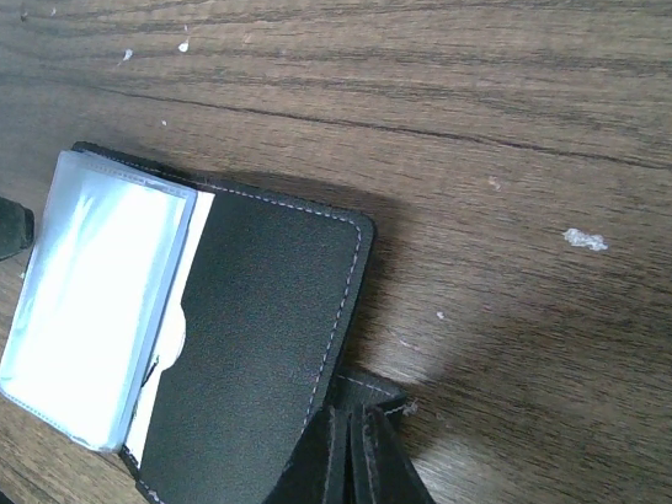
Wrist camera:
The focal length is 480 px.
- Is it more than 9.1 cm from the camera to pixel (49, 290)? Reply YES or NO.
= YES.
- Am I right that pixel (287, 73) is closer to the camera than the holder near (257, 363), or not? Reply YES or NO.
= NO.
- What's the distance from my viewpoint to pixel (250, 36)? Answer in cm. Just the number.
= 17.1
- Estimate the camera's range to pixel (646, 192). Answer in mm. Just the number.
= 106
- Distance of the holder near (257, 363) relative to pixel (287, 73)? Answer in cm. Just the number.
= 9.5
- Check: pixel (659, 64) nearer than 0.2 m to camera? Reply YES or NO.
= YES.
